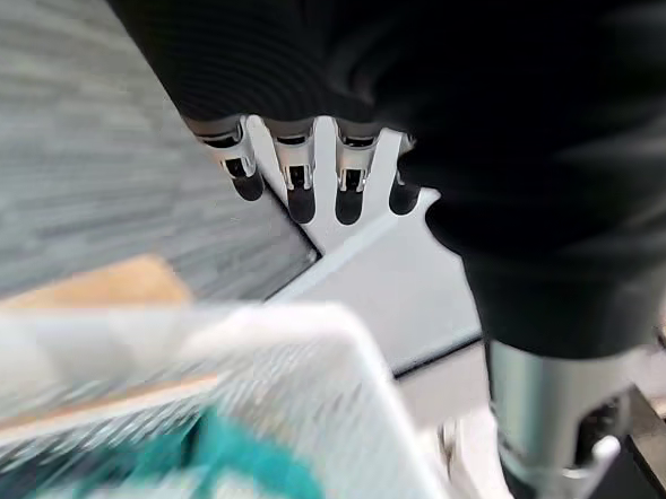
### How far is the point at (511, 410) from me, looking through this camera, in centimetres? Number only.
6.2

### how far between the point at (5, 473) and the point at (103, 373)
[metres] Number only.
0.050

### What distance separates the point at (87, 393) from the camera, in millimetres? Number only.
107

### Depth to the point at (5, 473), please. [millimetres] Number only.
108

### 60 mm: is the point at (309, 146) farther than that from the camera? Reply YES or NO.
YES

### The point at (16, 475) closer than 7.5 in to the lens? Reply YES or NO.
YES

